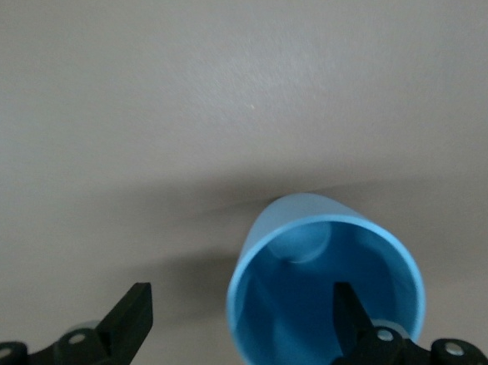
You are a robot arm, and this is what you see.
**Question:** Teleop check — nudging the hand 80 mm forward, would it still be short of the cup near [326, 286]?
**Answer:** No.

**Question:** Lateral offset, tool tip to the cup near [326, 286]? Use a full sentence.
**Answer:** With respect to the gripper tips, the lateral displacement of the cup near [326, 286] is 0.052 m right.

